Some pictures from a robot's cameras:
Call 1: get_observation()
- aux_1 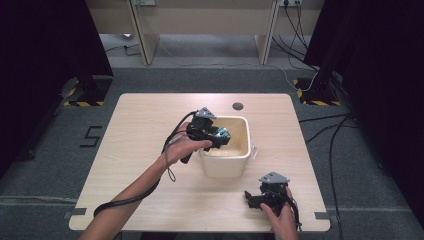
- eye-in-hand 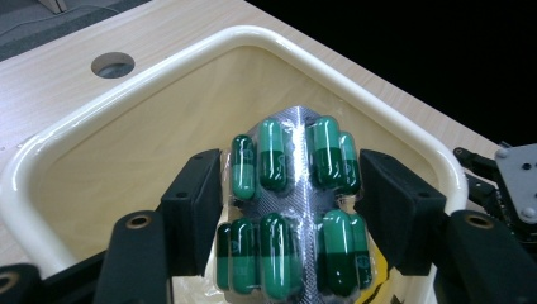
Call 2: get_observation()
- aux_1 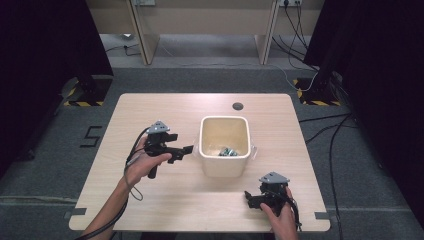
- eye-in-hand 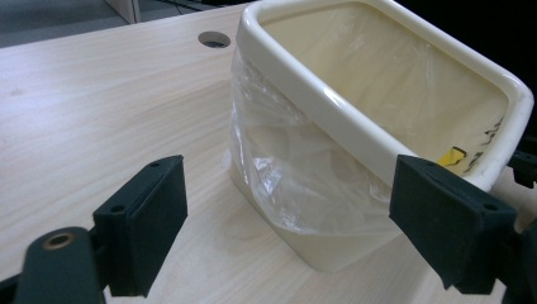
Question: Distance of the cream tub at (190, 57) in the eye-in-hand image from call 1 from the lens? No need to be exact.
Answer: The cream tub at (190, 57) in the eye-in-hand image from call 1 is at a depth of 0.15 metres.

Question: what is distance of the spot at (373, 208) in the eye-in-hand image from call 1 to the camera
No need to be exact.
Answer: The distance between the lens and the spot at (373, 208) in the eye-in-hand image from call 1 is 0.09 metres.

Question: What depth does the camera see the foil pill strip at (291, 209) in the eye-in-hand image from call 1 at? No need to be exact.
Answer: The foil pill strip at (291, 209) in the eye-in-hand image from call 1 is at a depth of 0.08 metres.

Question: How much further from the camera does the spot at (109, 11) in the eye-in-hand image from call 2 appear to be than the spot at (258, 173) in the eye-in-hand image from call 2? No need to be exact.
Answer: From the viewpoint, the spot at (109, 11) in the eye-in-hand image from call 2 is farther than the spot at (258, 173) in the eye-in-hand image from call 2 by approximately 1.32 metres.

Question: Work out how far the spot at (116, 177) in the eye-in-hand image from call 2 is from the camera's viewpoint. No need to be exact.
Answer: The distance from the camera to the spot at (116, 177) in the eye-in-hand image from call 2 is 0.24 metres.

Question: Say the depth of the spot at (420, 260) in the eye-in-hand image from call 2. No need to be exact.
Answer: Seen from the camera, the spot at (420, 260) in the eye-in-hand image from call 2 lies at a depth of 0.25 metres.

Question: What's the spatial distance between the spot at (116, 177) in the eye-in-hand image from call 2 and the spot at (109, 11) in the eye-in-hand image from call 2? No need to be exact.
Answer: The segment joining the spot at (116, 177) in the eye-in-hand image from call 2 and the spot at (109, 11) in the eye-in-hand image from call 2 has a length of 1.66 metres.

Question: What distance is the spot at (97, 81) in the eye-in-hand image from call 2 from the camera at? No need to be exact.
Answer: In camera coordinates, the spot at (97, 81) in the eye-in-hand image from call 2 has a depth of 0.31 metres.

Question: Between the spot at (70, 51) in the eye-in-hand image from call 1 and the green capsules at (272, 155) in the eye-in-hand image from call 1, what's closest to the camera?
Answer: Of the spot at (70, 51) in the eye-in-hand image from call 1 and the green capsules at (272, 155) in the eye-in-hand image from call 1, the one in front from the camera's view is the green capsules at (272, 155) in the eye-in-hand image from call 1.

